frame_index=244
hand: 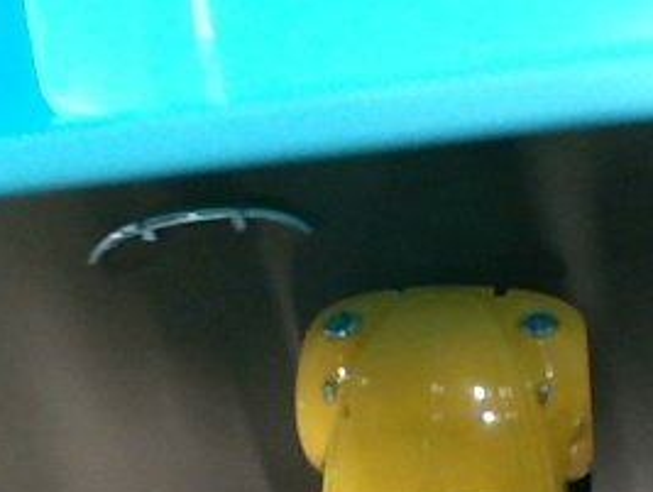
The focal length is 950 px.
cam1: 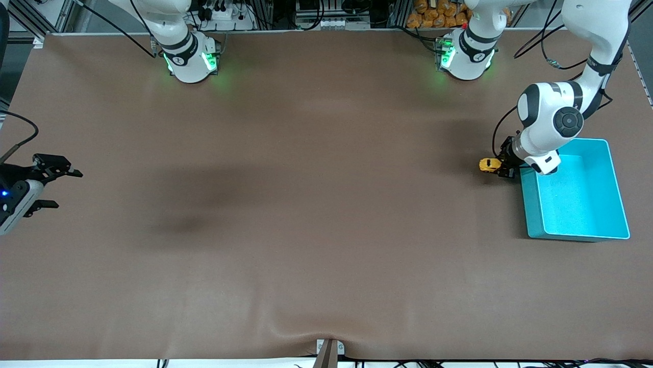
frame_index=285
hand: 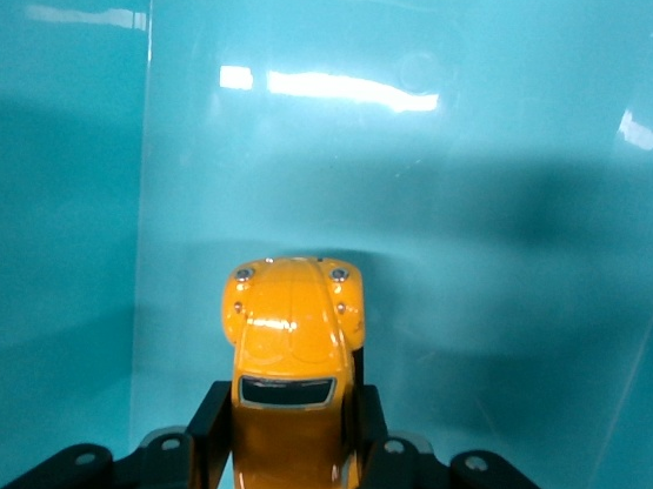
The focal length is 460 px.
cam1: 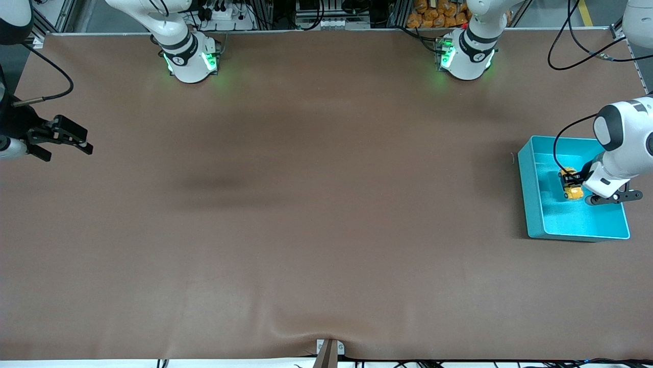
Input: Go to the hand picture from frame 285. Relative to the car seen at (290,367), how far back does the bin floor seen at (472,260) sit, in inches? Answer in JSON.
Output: {"answer_in": 2.1}
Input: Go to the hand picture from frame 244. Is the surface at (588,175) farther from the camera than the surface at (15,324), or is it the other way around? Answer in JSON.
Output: {"answer": "surface at (15,324)"}
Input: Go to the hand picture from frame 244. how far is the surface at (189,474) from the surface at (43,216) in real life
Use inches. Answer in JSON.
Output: {"answer_in": 2.1}
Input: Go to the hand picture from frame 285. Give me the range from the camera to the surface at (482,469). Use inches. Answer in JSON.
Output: {"answer_in": 4.1}
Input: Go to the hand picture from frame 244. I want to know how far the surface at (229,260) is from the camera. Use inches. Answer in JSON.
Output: {"answer_in": 7.0}
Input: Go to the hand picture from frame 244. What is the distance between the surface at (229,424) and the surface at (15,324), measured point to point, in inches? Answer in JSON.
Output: {"answer_in": 1.7}
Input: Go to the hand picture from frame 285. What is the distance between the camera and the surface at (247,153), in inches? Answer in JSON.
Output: {"answer_in": 7.5}
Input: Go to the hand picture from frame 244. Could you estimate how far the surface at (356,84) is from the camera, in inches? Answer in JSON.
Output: {"answer_in": 6.5}
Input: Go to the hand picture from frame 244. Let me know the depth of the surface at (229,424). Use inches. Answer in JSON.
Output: {"answer_in": 7.0}
